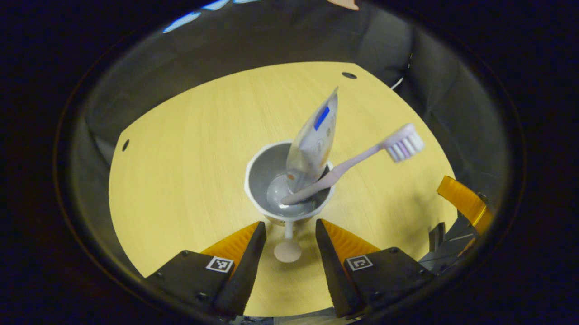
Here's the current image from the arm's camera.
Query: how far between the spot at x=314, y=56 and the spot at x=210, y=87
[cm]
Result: 34.1 cm
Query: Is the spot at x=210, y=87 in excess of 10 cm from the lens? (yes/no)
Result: yes
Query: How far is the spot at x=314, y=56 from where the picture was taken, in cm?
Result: 33.2 cm
